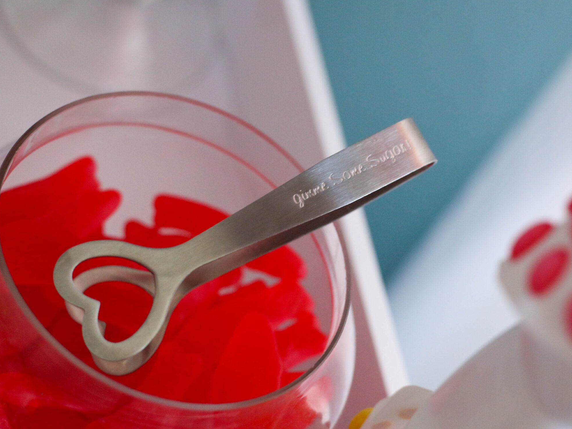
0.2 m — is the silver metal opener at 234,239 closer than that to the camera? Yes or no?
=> No
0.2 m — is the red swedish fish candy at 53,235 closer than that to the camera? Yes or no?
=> No
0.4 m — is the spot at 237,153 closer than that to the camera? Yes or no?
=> Yes
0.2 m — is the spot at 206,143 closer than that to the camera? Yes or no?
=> No
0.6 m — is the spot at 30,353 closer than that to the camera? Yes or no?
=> Yes
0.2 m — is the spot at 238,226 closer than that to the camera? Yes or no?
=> No
